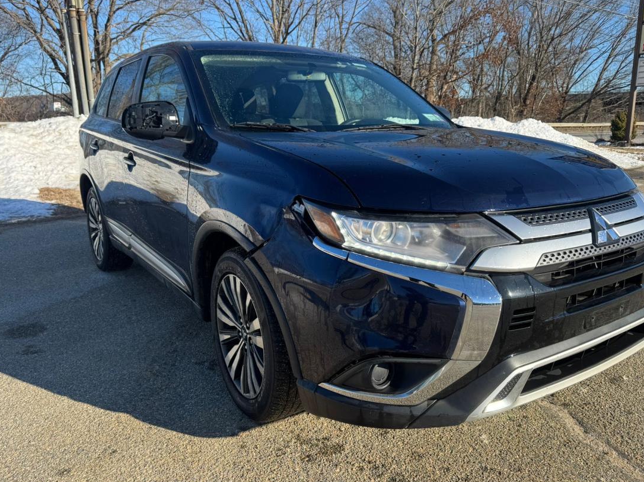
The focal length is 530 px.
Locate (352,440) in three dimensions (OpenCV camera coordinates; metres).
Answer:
(0.14, 0.93, 2.45)

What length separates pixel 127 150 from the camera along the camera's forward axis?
383 cm

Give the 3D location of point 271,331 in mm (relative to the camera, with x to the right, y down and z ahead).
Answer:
(-207, 370, 2174)

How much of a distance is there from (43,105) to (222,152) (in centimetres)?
3558

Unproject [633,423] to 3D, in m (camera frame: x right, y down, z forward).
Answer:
(1.48, 0.87, 2.46)

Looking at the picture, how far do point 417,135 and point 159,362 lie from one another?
2032 mm

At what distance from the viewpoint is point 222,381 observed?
2.99 metres

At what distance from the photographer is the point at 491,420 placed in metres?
2.57

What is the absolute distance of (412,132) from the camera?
9.81 feet

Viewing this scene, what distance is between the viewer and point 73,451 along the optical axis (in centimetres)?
243

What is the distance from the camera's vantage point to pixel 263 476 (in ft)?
7.30

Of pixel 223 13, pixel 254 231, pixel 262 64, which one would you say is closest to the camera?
pixel 254 231

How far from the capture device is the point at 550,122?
117 feet

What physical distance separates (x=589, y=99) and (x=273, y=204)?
4314 cm

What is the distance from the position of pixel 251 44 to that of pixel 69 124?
10553mm

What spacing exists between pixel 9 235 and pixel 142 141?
4.27 m

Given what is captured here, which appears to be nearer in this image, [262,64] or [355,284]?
[355,284]

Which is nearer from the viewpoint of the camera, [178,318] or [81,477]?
[81,477]

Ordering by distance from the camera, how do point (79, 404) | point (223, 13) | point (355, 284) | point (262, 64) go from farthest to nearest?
point (223, 13) > point (262, 64) > point (79, 404) > point (355, 284)

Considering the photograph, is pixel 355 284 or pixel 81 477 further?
pixel 81 477

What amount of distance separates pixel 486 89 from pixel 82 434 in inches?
1427

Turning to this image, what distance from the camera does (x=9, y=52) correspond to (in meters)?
30.8

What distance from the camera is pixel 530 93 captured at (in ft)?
124
